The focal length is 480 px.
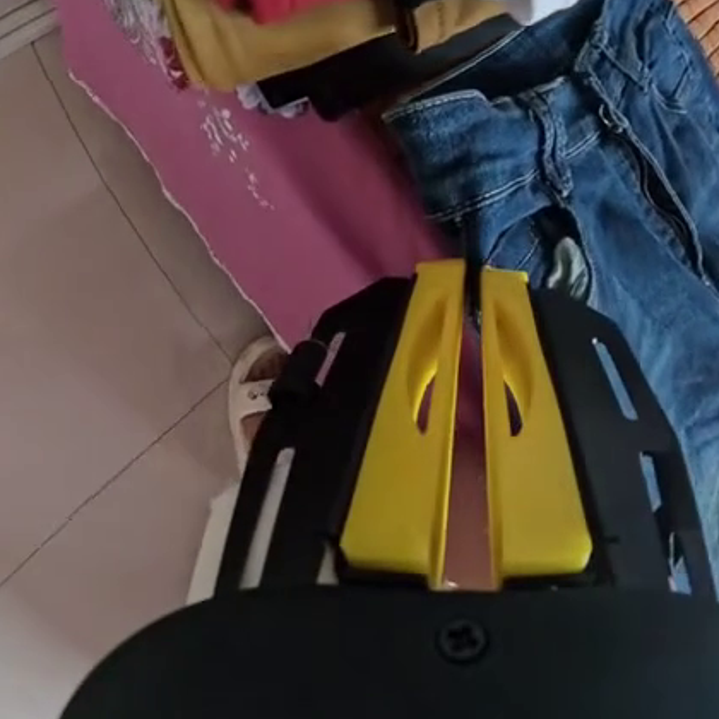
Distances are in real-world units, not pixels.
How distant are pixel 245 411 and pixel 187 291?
187mm

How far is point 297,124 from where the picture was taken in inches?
9.17

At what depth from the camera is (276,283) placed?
1.281ft

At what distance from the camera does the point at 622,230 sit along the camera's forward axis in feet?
0.846

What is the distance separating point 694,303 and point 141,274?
2.192 ft

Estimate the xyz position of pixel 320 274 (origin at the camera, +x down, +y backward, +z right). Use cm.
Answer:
(-5.1, -29.5, -2.4)

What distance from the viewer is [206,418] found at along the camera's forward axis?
2.282 feet

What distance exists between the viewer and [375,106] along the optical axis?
0.225 m

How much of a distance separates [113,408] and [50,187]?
0.318 m

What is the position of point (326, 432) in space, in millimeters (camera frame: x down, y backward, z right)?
(12, -84, -6)

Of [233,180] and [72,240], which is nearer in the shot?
[233,180]

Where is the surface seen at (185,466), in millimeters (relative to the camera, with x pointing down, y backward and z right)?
(157, -685, -251)

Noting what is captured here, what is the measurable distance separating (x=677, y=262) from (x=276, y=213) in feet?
0.854

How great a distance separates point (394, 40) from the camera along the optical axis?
0.176 m

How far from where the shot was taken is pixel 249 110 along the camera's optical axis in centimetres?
23.4

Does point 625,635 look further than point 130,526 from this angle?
No

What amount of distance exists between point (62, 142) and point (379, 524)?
765mm

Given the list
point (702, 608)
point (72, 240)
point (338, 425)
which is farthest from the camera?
point (72, 240)

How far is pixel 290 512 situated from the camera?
0.074 meters

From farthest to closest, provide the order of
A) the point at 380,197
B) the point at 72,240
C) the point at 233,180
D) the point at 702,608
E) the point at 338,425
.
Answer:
the point at 72,240 → the point at 233,180 → the point at 380,197 → the point at 338,425 → the point at 702,608

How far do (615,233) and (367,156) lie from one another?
0.159 metres

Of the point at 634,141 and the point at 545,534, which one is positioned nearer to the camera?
the point at 545,534

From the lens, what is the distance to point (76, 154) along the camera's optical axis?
24.12 inches
